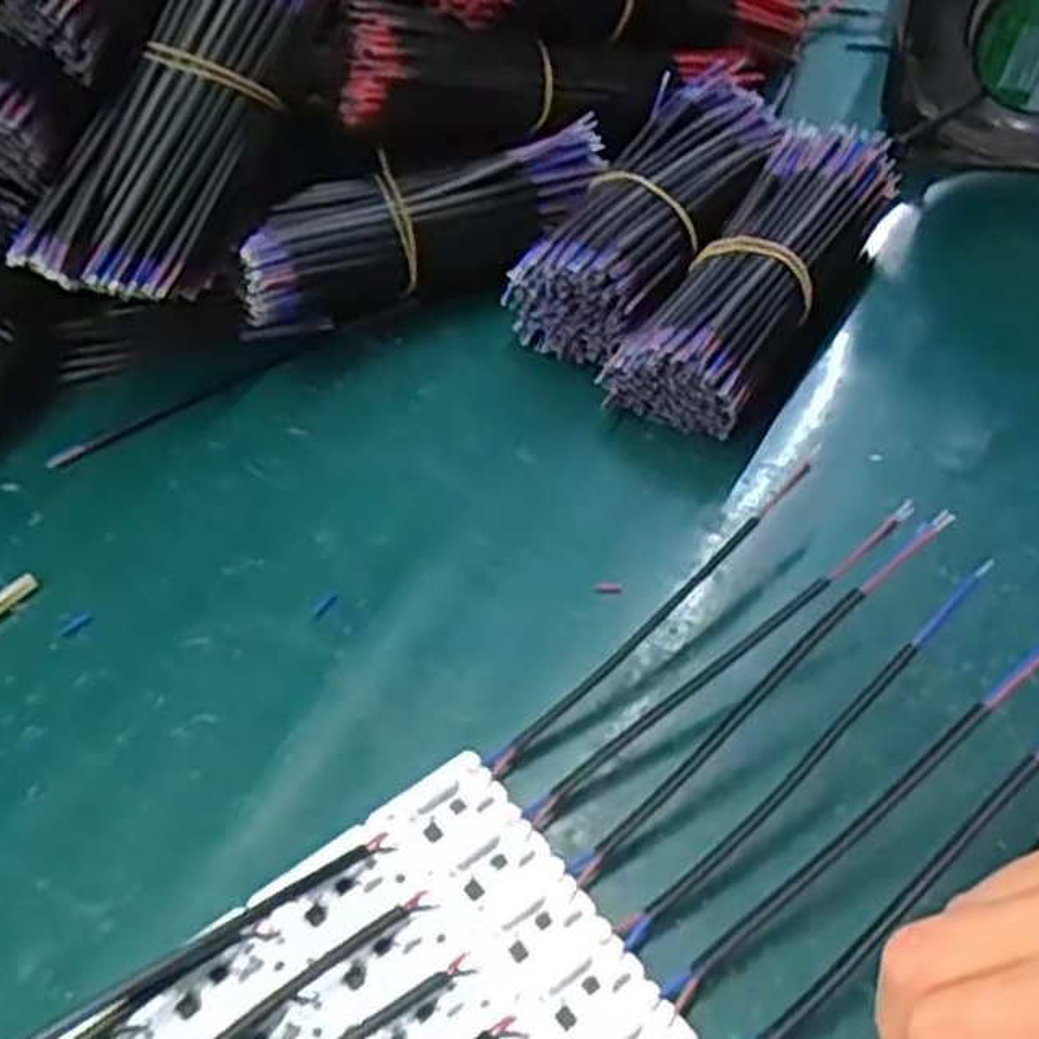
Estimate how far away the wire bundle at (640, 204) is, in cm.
45.0
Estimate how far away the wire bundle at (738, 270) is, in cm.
42.2
